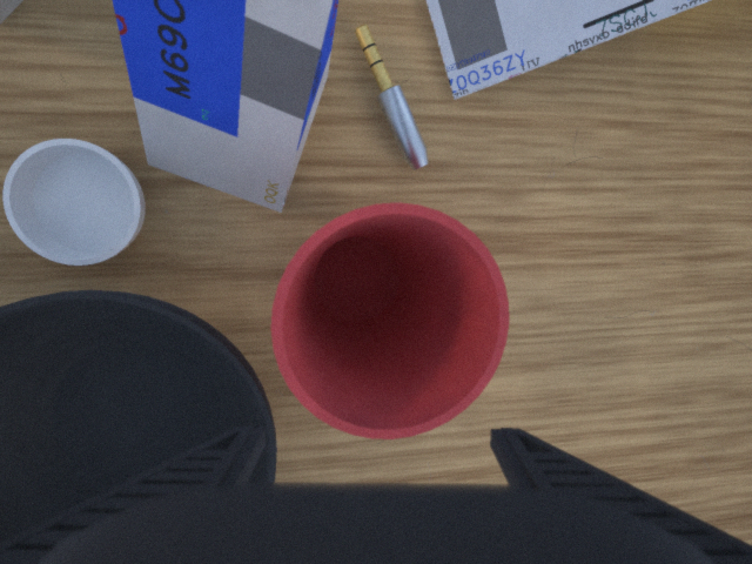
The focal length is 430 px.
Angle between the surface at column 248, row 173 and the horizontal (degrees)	56
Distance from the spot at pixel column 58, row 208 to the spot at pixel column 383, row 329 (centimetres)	15.2
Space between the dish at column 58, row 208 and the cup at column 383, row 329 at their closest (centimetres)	7.3
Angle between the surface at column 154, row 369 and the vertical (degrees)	90
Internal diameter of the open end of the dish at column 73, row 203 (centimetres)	4.7
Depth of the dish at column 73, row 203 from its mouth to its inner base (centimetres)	1.2
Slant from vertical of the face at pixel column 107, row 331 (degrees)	53
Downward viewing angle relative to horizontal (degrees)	78
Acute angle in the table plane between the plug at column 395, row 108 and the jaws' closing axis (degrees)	64
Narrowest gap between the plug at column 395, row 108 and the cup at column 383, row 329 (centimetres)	3.4
